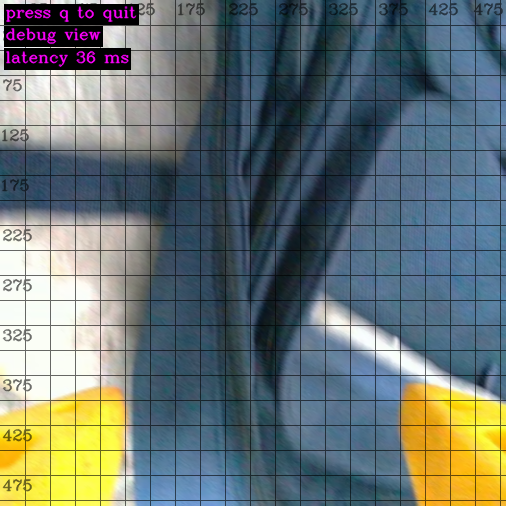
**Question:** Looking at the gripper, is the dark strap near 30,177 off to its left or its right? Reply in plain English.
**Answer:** Aligning the TCP with the dark strap near 30,177 requires a shift to the left.

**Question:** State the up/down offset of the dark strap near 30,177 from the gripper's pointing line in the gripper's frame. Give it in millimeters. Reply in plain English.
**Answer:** The gripper's vertical error to the dark strap near 30,177, expressed in its own frame, is 34 millimeters up.

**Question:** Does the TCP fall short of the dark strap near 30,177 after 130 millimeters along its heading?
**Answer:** no

